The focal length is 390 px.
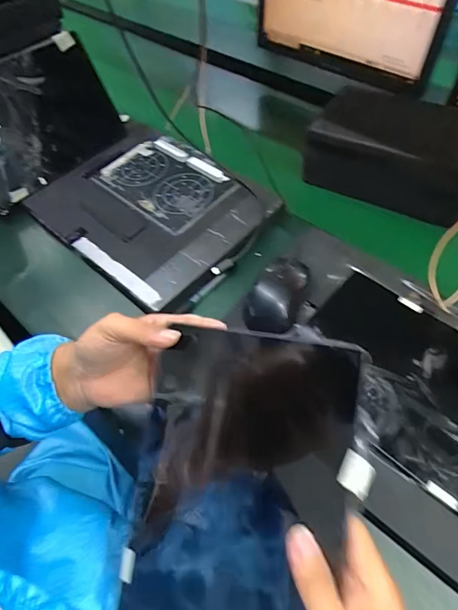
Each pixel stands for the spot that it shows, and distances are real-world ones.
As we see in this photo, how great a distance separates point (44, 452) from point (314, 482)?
0.397 metres

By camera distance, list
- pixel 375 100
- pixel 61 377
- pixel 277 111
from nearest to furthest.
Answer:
pixel 61 377 < pixel 375 100 < pixel 277 111

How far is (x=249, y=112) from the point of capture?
877 millimetres

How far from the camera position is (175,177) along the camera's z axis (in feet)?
1.991

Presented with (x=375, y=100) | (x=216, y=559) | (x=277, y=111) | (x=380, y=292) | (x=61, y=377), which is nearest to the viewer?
(x=61, y=377)

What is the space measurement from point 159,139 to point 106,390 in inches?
17.78

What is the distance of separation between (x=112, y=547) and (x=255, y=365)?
0.979ft

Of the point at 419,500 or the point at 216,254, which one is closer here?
the point at 419,500

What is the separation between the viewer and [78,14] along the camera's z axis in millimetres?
1077

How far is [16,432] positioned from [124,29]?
1012 millimetres

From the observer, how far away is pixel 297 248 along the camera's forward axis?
20.99 inches

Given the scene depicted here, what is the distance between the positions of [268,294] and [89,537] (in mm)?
320

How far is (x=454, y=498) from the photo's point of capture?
34.3 centimetres

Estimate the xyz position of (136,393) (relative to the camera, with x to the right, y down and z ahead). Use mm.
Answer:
(-87, 84, 365)

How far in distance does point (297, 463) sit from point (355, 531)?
281mm

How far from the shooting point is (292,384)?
22.53 inches

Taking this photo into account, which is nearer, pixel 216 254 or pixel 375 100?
pixel 216 254

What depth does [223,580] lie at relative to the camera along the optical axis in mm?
401

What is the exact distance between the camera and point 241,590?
0.408m

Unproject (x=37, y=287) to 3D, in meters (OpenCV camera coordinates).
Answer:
(-0.282, -0.026, 0.572)

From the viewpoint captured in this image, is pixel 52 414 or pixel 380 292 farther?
pixel 380 292

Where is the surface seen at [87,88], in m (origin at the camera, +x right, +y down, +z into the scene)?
(-0.225, -0.346, 0.620)

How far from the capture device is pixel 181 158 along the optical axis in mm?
619
